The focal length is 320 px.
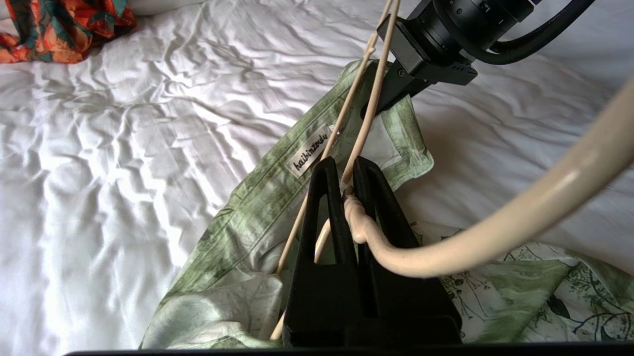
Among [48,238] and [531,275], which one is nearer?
[531,275]

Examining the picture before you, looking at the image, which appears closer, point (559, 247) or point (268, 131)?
point (559, 247)

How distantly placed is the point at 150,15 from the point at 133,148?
1.563 ft

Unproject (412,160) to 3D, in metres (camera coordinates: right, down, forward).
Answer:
(0.090, -0.023, 0.299)

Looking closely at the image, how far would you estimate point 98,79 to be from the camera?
2.003ft

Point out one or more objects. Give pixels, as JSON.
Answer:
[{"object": "white neck label", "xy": [310, 157]}, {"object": "hanger", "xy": [363, 123]}]

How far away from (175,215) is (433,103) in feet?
1.290

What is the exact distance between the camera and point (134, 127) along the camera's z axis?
49.9 cm

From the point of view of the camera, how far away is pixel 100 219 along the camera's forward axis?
39.6 cm

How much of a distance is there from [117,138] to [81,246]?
0.186m

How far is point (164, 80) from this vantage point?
22.98 inches

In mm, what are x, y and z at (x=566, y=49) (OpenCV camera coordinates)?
(758, -413, 950)

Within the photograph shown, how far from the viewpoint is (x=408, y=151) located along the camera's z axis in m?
0.297

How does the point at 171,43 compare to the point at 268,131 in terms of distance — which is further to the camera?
the point at 171,43

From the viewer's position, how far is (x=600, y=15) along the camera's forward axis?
845 millimetres

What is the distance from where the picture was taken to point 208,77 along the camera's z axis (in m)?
0.574

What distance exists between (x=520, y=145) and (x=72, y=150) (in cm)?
63.4

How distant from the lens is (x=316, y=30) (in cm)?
64.5
